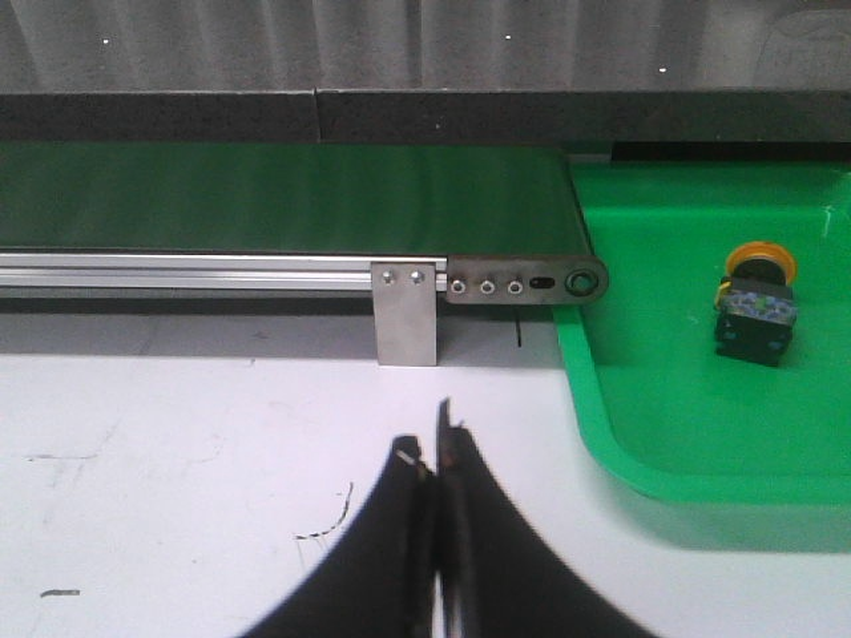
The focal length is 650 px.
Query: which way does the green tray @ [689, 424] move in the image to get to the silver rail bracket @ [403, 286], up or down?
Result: up
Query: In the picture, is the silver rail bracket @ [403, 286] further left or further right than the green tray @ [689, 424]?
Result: left
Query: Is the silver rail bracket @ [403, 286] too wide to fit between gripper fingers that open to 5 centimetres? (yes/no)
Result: no
